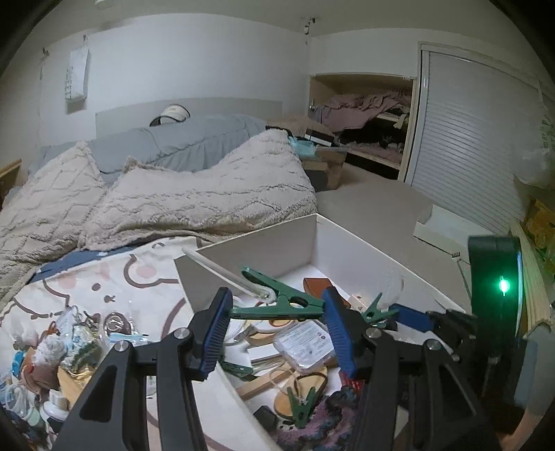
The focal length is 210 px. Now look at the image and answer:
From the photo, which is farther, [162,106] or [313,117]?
[313,117]

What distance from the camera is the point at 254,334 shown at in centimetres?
27.3

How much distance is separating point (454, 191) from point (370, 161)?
56.0 cm

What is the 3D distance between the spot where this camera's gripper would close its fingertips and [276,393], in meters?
0.182

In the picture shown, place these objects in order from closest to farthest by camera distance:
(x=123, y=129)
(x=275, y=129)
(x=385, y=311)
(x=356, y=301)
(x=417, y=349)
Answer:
(x=417, y=349)
(x=385, y=311)
(x=356, y=301)
(x=275, y=129)
(x=123, y=129)

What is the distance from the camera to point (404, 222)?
2.195 ft

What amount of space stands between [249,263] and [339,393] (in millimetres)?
236

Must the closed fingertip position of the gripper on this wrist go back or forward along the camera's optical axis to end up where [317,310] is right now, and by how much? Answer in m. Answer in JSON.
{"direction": "back", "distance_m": 0.021}

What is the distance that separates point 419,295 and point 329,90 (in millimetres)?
1648

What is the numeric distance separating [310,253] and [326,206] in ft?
1.156

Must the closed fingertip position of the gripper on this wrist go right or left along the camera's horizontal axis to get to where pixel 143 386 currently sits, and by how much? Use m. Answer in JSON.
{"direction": "left", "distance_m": 0.052}

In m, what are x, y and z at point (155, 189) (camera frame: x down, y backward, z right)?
(-0.139, -0.535, -0.347)

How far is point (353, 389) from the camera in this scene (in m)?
0.196

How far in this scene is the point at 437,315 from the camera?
150 mm

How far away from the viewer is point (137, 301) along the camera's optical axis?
12.43 inches

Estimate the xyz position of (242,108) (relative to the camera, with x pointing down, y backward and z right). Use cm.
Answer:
(-79.8, -112.4, -20.0)

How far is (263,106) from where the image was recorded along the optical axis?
1186 millimetres

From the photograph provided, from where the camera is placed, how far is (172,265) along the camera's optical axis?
15.69 inches

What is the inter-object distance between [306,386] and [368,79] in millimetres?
1469

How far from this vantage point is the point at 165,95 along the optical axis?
83.6cm

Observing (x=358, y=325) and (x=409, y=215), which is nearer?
(x=358, y=325)

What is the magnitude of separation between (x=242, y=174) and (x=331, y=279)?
362 millimetres

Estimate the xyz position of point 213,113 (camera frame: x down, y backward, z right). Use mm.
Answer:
(-724, -1047, -360)

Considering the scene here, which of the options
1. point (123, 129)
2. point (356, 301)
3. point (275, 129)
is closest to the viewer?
point (356, 301)

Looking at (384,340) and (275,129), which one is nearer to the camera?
(384,340)

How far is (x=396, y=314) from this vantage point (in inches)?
7.30

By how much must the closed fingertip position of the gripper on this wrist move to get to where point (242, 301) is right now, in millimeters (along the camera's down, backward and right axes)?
(57, -165, -48)
